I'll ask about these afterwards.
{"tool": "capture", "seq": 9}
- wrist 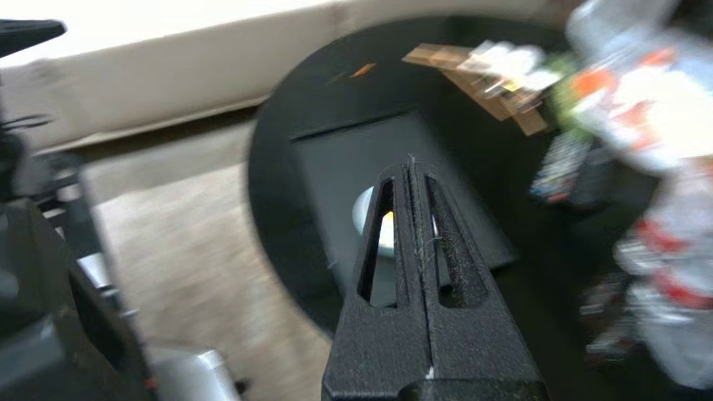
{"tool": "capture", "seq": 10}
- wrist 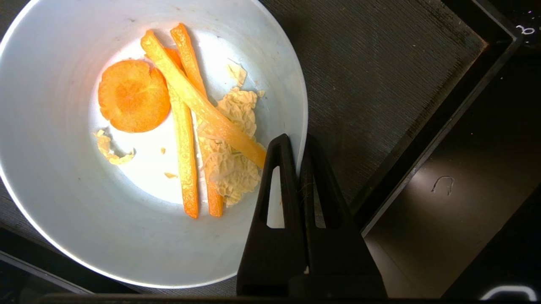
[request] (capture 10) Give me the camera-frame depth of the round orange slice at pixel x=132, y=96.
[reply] 14.3 cm.
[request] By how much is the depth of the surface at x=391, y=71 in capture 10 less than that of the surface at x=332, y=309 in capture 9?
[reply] 41.4 cm.
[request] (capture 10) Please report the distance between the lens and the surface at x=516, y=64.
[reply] 15.7 cm.
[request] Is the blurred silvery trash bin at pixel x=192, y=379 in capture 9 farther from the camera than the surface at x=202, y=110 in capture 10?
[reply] Yes.
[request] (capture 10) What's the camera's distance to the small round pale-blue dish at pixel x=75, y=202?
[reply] 13.1 cm.
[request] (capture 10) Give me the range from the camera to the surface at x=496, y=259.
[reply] 18.3 cm.
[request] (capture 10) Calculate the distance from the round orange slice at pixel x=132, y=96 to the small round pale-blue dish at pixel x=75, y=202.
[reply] 5.8 cm.
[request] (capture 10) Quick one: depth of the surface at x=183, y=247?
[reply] 14.1 cm.
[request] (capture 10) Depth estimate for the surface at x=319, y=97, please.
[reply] 14.8 cm.
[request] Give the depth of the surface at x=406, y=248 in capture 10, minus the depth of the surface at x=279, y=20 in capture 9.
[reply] -99.7 cm.
